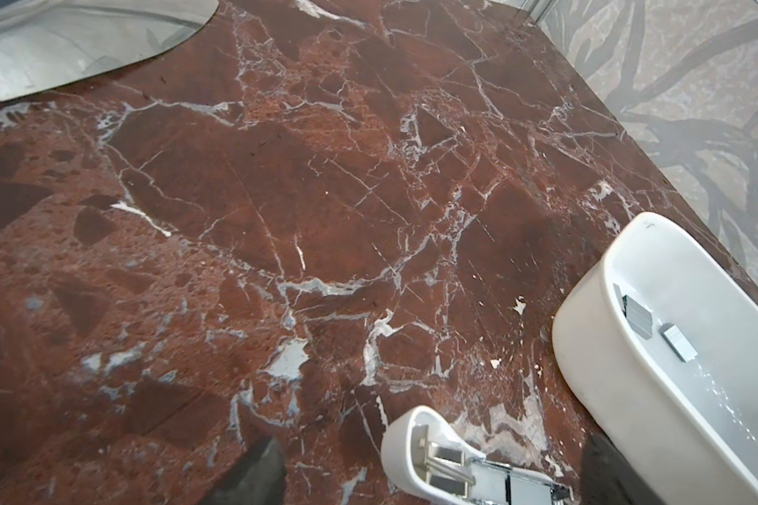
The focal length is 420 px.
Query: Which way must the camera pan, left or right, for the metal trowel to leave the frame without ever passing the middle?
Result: right
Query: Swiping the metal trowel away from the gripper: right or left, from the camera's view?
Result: left
